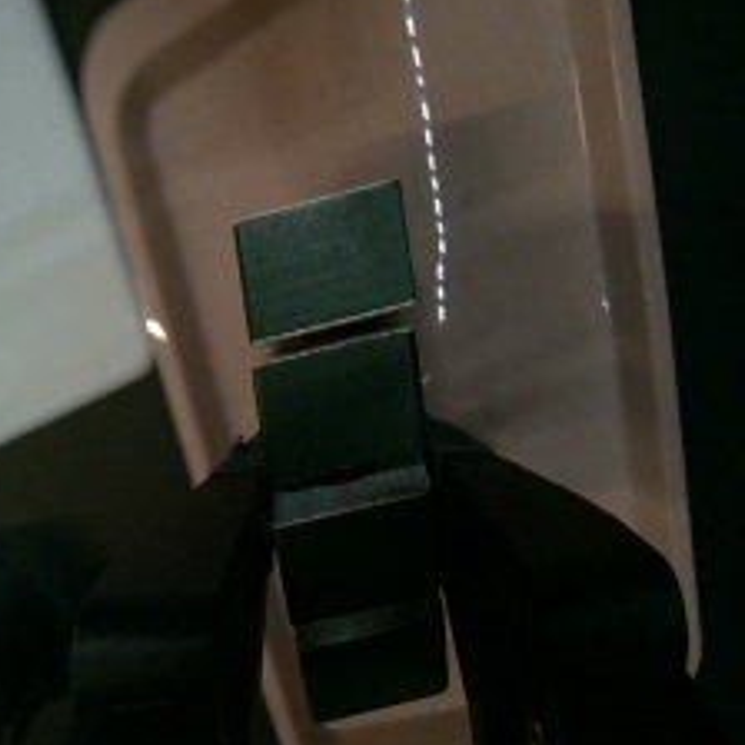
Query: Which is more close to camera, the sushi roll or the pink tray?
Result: The sushi roll
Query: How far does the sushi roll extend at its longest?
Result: 3.2 cm
